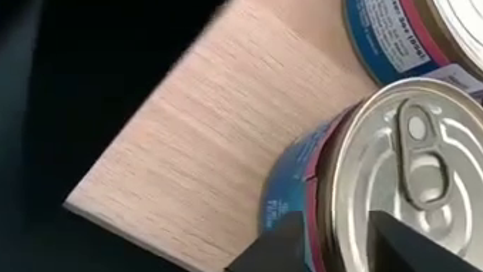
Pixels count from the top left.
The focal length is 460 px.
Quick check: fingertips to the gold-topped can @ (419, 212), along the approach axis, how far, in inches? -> ~1.1 in
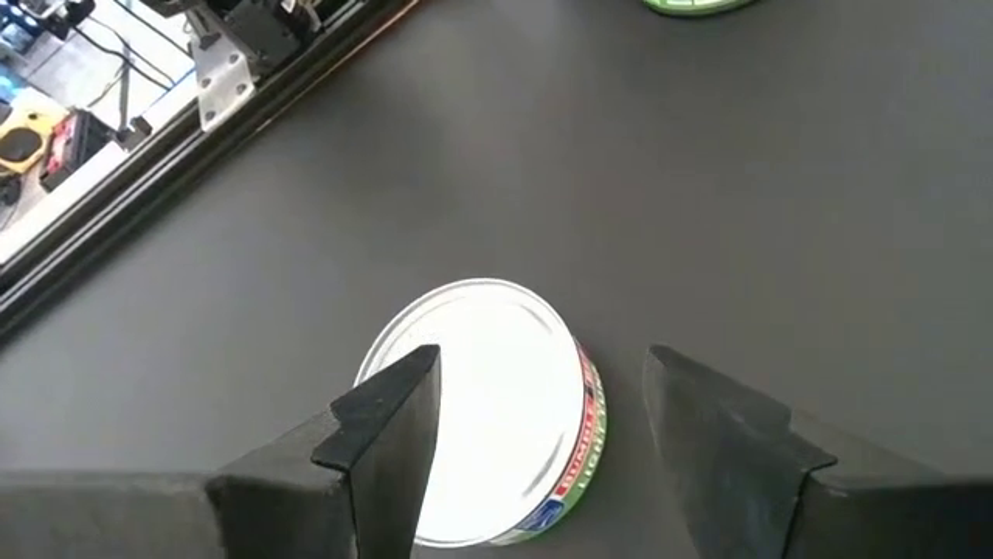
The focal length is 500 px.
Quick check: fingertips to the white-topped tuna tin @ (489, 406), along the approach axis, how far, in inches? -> ~1.4 in
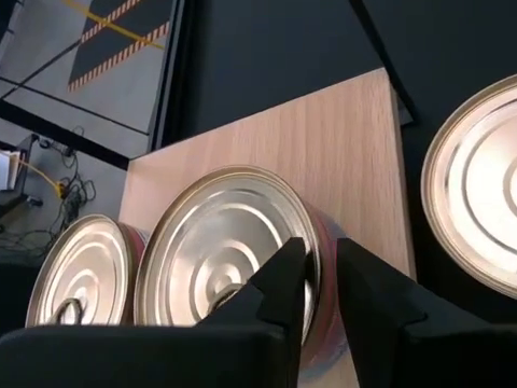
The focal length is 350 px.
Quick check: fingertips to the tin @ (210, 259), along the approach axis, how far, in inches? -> ~0.9 in
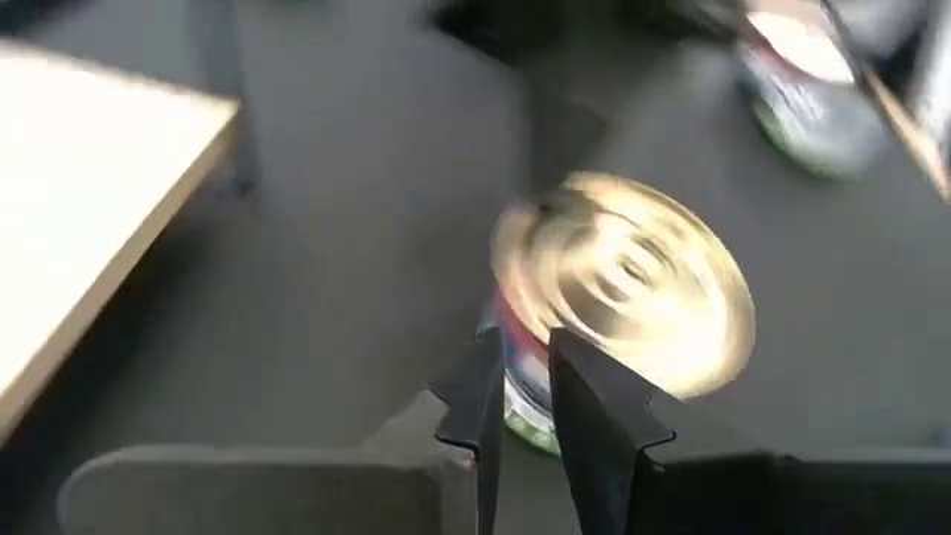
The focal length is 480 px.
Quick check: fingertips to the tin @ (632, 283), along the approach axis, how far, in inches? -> ~2.1 in
